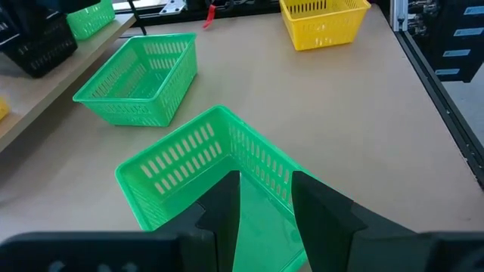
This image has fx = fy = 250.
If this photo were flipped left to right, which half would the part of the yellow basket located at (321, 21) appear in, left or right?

left

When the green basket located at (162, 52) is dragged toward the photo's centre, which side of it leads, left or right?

right

